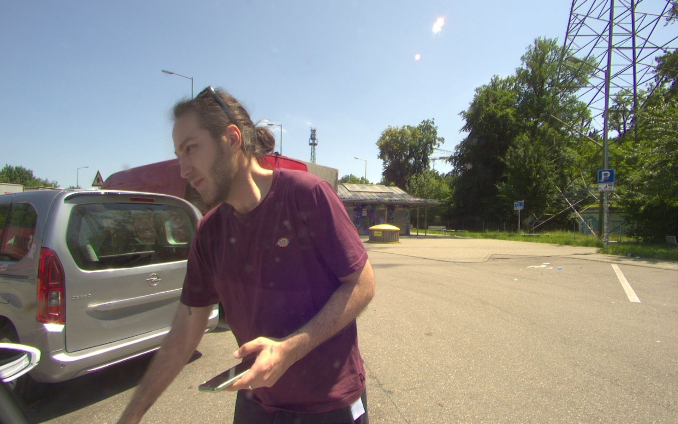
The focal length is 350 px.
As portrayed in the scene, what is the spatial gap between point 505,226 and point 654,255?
3700 cm

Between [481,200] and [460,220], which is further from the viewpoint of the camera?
[460,220]

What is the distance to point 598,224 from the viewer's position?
3601 centimetres

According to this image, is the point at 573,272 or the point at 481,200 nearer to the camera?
the point at 573,272

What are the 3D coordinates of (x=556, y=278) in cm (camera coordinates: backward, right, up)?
(-911, 571, -153)

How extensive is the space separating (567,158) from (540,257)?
41.6 meters

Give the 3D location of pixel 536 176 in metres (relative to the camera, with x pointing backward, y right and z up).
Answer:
(-31.43, 17.89, 3.67)

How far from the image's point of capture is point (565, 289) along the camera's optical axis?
24.8ft

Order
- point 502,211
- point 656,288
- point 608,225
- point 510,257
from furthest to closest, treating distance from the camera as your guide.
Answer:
point 502,211 → point 608,225 → point 510,257 → point 656,288

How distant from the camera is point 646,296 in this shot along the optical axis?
698 cm

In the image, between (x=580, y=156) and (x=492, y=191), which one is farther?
(x=580, y=156)

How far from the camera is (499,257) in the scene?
14414mm

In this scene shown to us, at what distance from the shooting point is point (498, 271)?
10556mm

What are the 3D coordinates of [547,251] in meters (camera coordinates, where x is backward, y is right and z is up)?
(-17.03, 10.23, -1.53)

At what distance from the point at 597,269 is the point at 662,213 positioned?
20.4m

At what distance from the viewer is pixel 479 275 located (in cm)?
964

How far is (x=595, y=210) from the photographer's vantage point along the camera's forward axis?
36.4 meters

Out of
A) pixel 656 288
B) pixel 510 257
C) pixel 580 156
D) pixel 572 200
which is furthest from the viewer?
pixel 580 156

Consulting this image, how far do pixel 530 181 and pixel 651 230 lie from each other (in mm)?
8982

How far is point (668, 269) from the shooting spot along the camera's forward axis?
35.2 feet

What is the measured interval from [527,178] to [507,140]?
21120 mm

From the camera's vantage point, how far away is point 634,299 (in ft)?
21.8

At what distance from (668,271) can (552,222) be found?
138ft
